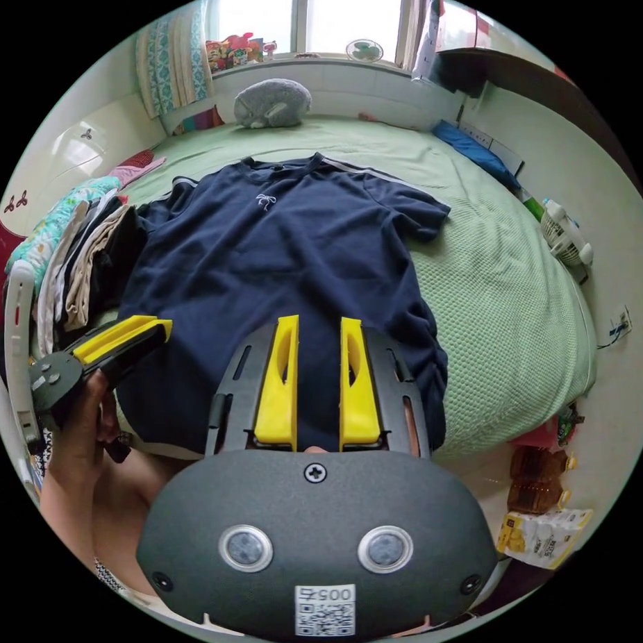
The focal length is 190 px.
Estimate the distance from the camera to point x=287, y=201. [cm]
35.4 cm
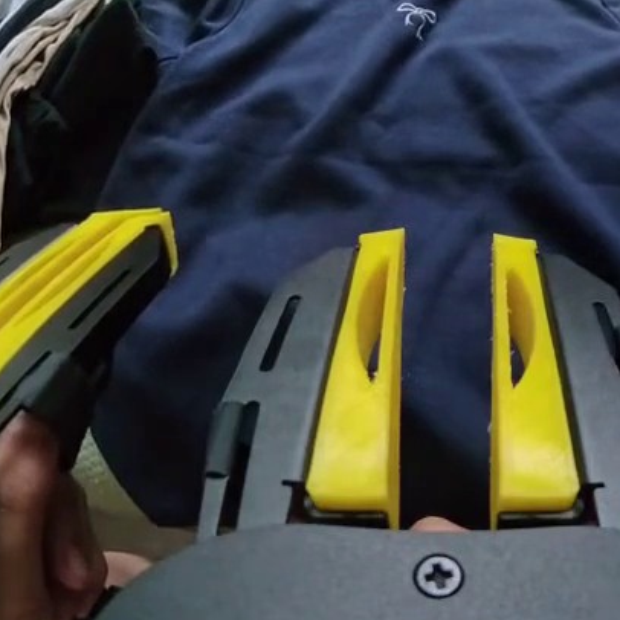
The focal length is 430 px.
Estimate the distance from the camera to point x=187, y=355. [cm]
29.3 cm
